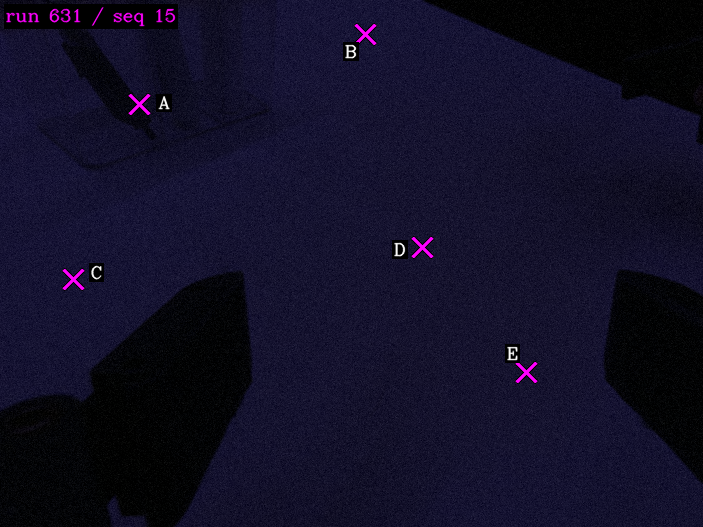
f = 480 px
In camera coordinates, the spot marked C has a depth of 208mm.
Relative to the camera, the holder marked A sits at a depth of 257mm.
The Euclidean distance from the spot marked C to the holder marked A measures 103mm.
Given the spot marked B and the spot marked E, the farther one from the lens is the spot marked B.
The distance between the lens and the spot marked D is 254mm.
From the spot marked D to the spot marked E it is 85mm.
